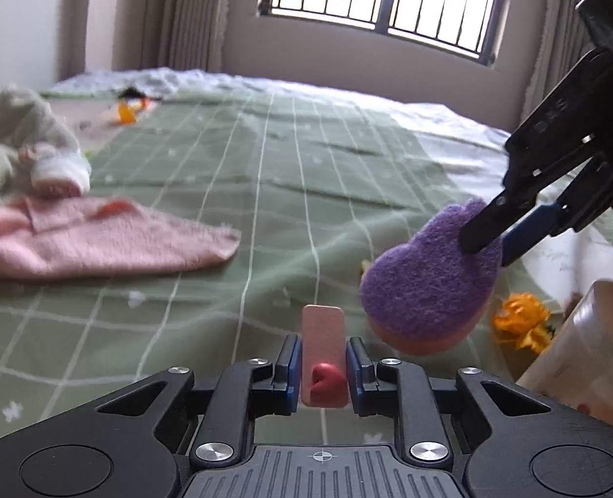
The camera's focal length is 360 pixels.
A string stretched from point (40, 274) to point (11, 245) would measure 4.3 centimetres.
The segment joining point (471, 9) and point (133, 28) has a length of 190.2 centimetres.
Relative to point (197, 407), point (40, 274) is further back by 12.8 centimetres.
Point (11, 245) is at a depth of 21.7 centimetres.
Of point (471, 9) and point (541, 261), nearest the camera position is point (541, 261).
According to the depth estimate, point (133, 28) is 151.4 centimetres from the camera.
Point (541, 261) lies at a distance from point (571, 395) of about 26.8 centimetres.
